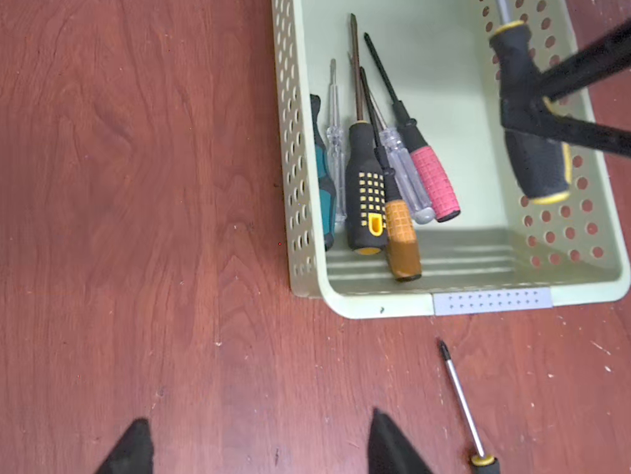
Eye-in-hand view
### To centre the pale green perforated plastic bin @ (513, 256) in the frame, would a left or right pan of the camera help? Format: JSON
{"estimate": "right"}

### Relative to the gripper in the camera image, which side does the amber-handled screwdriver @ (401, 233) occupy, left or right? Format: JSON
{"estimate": "right"}

